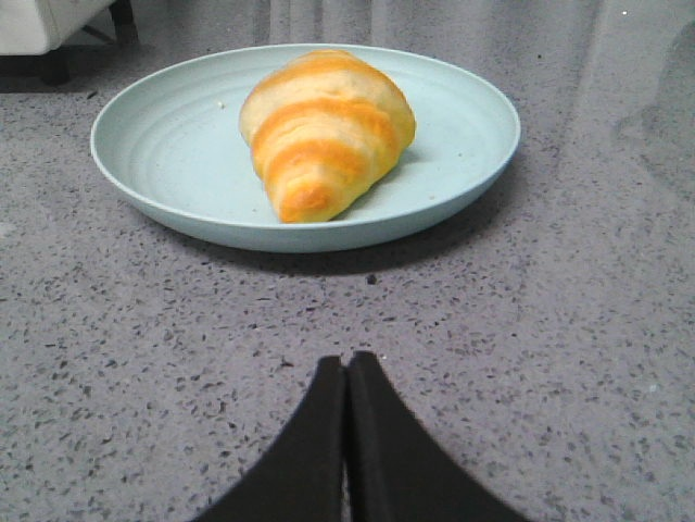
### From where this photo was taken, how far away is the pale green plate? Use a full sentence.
The pale green plate lies at roughly 27.8 centimeters from the camera.

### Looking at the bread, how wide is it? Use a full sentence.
Edge to edge, the bread spans 7.7 centimeters.

